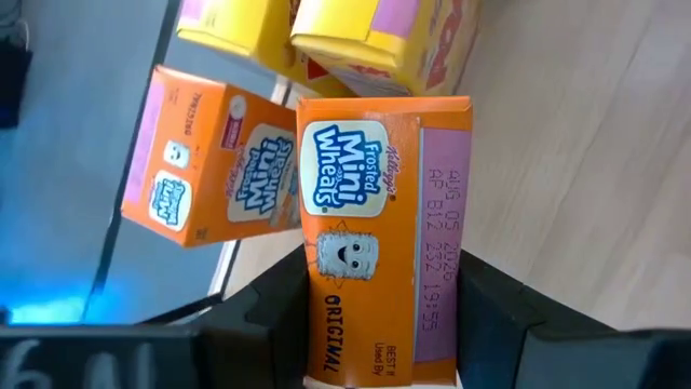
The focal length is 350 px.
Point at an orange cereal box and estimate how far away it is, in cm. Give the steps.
Pixel: (380, 232)
Endpoints: (305, 243), (460, 240)
Apparent span = √((460 − 305)² + (243 − 240)²) = 155 px
Physical span ≈ 3.7 cm
Distance from the camera = focal length × physical span / apparent span = 350 × 3.7 / 155 = 8.4 cm
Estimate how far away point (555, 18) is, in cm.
19.7
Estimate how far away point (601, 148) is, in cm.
22.8
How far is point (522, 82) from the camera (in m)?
0.204
